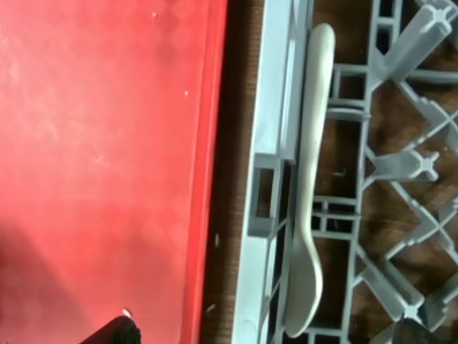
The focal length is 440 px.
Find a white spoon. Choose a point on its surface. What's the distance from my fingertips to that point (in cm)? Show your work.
Where the fingertips would meet: pixel (262, 339), depth ≈ 9.5 cm
White spoon: pixel (305, 267), depth ≈ 22.1 cm
Forward = object depth - fingertip depth = 22.1 - 9.5 = 12.6 cm
Right of the fingertips ≈ 2.1 cm
Down from the fingertips ≈ 1.0 cm
Total distance = sqrt(forward^2 + right^2 + down^2) = sqrt(12.6^2 + 2.1^2 + 1.0^2) = 12.8 cm
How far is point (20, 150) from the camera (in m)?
0.265
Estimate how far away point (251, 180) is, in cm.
15.3
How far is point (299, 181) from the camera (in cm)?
22.1
